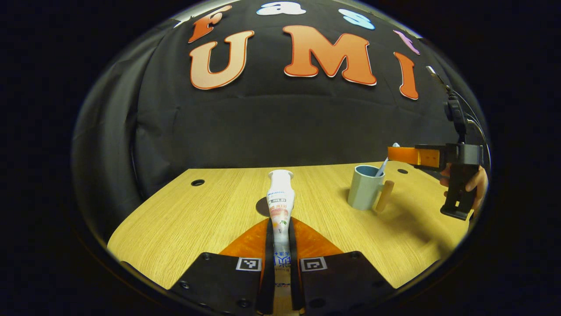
Query: camera to pixel 271,262 distance pls
[centimetres]
Result: Pixel 271,262 sits about 6.8 cm away.
Query: camera to pixel 184,217 distance pls
[centimetres]
Result: Pixel 184,217 sits about 27.3 cm away.
Query: camera to pixel 325,183 distance pls
[centimetres]
Result: Pixel 325,183 sits about 44.2 cm away.
Query: camera to pixel 247,97 distance pls
[centimetres]
Result: Pixel 247,97 sits about 45.2 cm away.
Query: camera to pixel 318,91 distance pls
[centimetres]
Result: Pixel 318,91 sits about 44.5 cm away.
